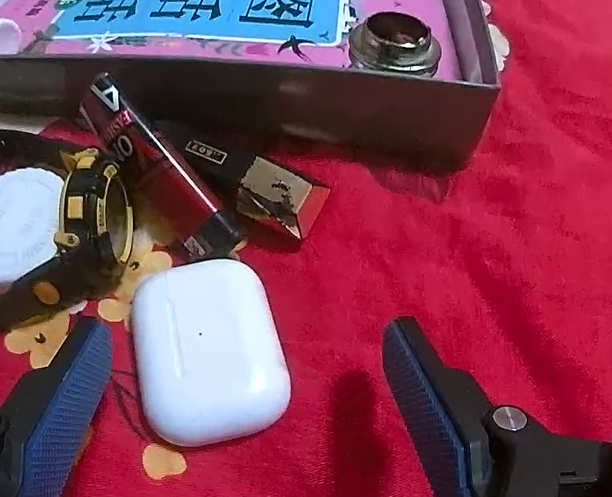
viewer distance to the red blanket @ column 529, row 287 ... 15.4 centimetres
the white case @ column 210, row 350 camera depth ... 13.3 centimetres
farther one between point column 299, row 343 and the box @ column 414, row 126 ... the box @ column 414, row 126
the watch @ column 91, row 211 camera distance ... 13.5 centimetres
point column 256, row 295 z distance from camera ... 14.6 centimetres
